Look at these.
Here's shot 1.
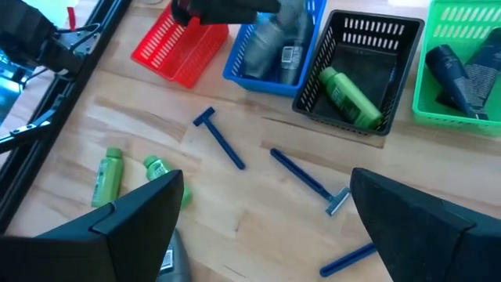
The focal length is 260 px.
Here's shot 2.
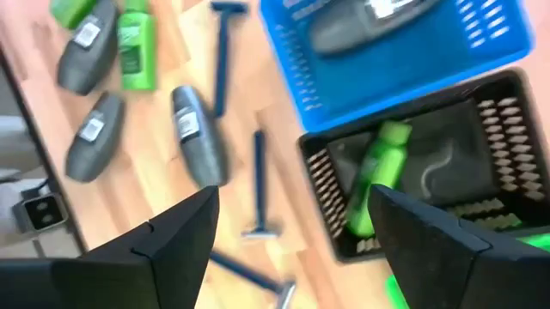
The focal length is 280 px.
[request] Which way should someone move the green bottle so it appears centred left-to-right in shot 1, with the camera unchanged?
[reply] left
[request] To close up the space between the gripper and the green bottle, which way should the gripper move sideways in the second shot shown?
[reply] right
